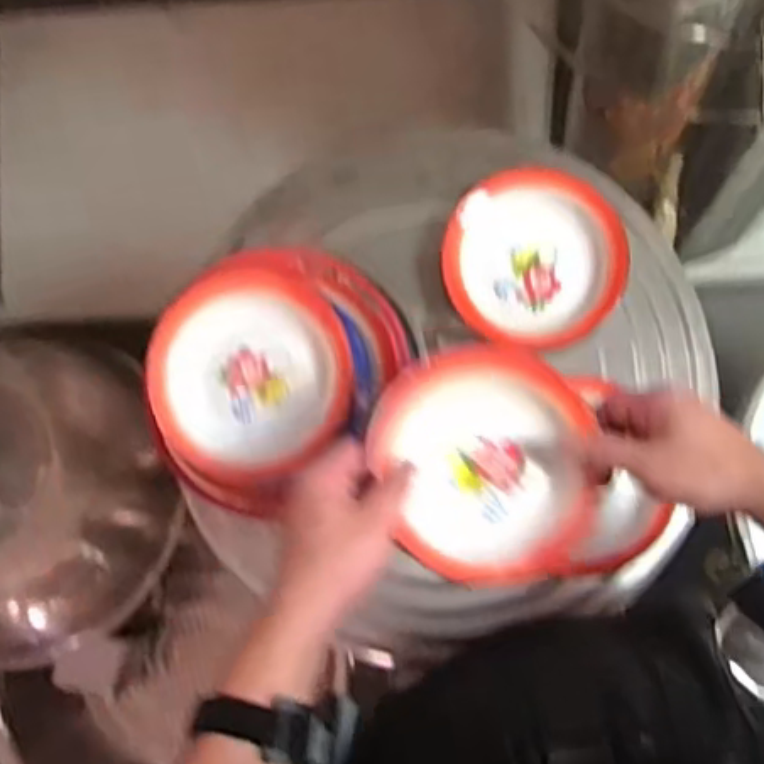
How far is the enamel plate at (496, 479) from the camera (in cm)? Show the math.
Endpoints: (478, 342), (478, 586)
Physical size ≈ 16.4 cm
Size in pixels = 586 − 342 = 244 px
Focal length ≈ 960 px
Distance = focal length × physical size ÷ size in pixels = 960 × 16.4 ÷ 244 = 64.5 cm
